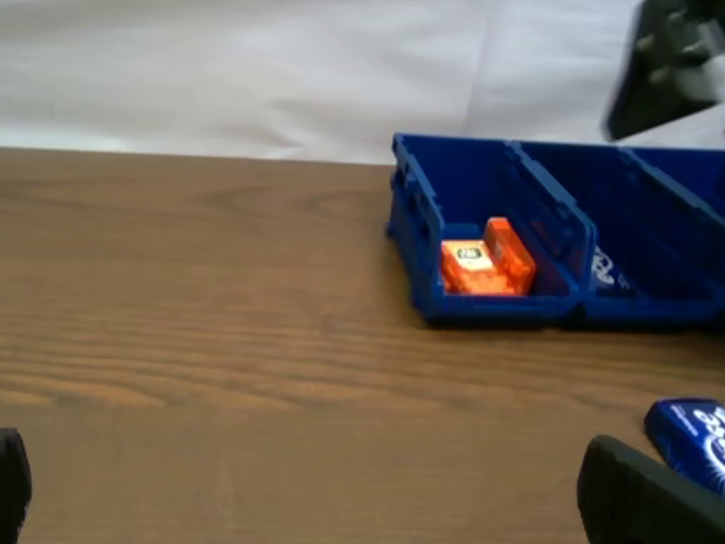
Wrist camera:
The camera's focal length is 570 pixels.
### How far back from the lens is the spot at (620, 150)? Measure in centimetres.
approx. 49.0 centimetres

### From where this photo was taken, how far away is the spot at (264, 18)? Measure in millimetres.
approx. 510 millimetres

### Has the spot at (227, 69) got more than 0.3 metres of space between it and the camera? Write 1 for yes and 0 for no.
1

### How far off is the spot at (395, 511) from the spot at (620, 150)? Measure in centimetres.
approx. 35.9 centimetres

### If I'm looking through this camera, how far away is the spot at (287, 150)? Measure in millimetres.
approx. 585 millimetres

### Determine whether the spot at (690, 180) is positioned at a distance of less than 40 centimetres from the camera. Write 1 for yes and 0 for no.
0

